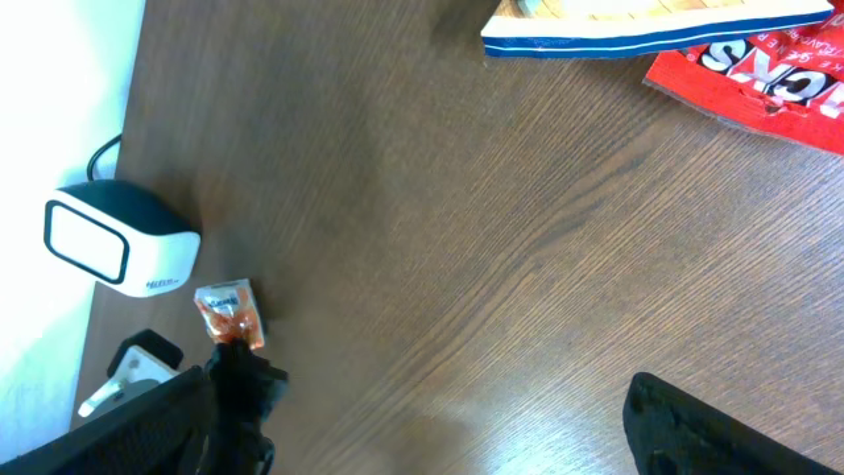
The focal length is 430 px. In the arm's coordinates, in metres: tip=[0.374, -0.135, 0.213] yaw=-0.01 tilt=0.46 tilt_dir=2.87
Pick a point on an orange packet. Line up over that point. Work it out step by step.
Orange packet: pixel (224, 301)
Spot straight below the gripper: (562, 196)
Offset right in the image ≈ -0.305 m
Offset up in the image ≈ -0.130 m
Image right, in the arm's axes = (cos(yaw), sin(yaw)) = (cos(-0.01), sin(-0.01)) = (1.000, -0.010)
Image up, in the arm's axes = (-sin(yaw), cos(yaw)) = (0.010, 1.000)
Move = offset right × image right + offset up × image up = -0.305 × (1.000, -0.010) + (-0.130) × (0.010, 1.000) = (-0.306, -0.127) m
New position = tip + move = (0.374, -0.135) + (-0.306, -0.127) = (0.068, -0.262) m
Length of the move = √((-0.306)² + (-0.127)²) = 0.331 m
Lined up before moving (within 0.02 m)? 0.331 ≥ 0.02, so no
